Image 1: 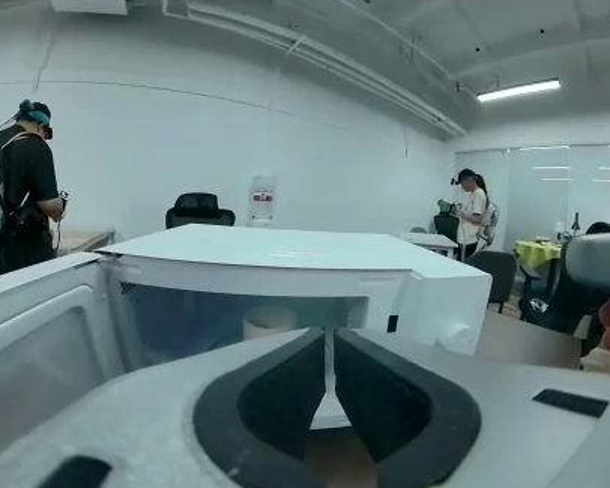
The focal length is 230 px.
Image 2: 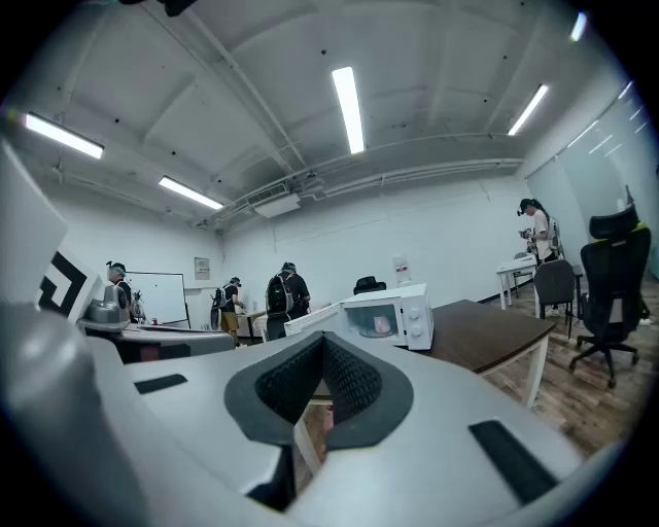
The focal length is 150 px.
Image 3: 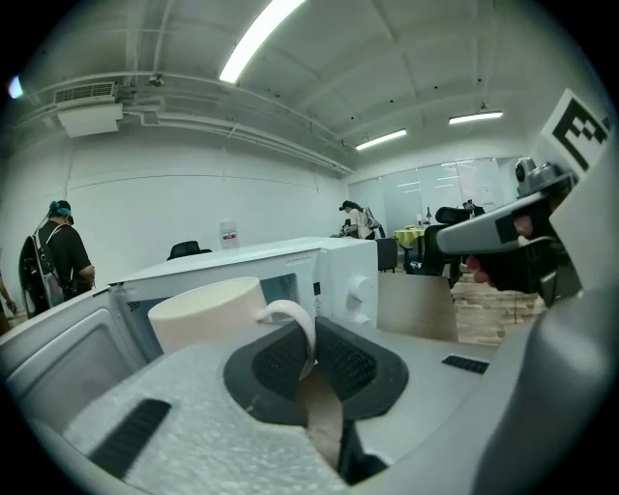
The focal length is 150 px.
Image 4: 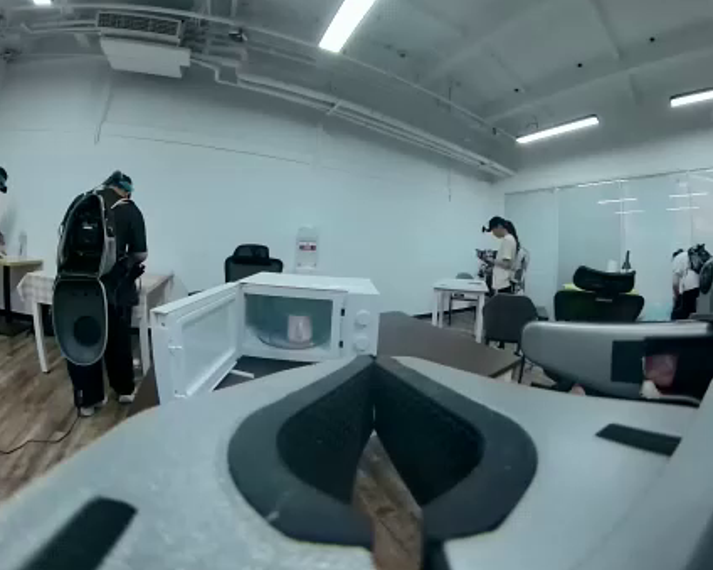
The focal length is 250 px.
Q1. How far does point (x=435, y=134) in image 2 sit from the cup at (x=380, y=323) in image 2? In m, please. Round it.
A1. 4.0 metres

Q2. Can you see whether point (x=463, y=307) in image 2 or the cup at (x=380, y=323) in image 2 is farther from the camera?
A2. point (x=463, y=307) in image 2

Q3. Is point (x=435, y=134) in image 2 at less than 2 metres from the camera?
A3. no

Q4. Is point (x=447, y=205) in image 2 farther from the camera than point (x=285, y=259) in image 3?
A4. yes

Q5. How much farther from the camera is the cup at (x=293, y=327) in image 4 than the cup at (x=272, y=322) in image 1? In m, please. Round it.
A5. 0.5 metres

